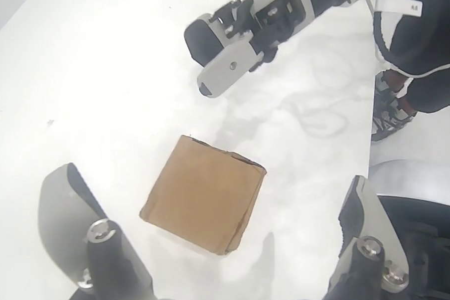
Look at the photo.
Could a parallel gripper set to 4.4 cm close around the cardboard near column 202, row 197? Answer: No.
Guess how far the cardboard near column 202, row 197 is from the lens. Answer: 19.7 cm.
